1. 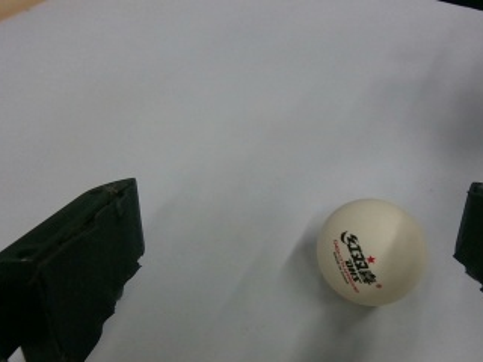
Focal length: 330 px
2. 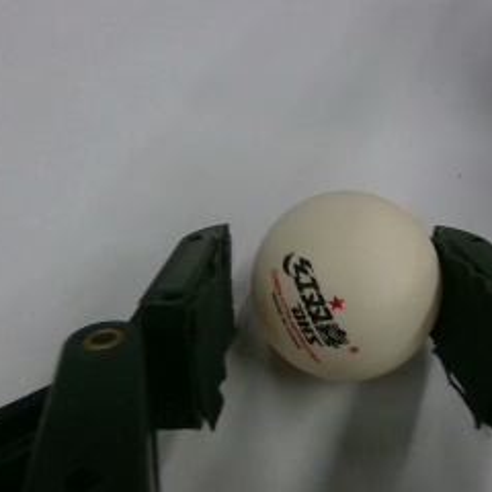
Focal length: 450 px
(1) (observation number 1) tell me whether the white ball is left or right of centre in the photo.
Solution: Right
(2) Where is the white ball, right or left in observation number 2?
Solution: Right
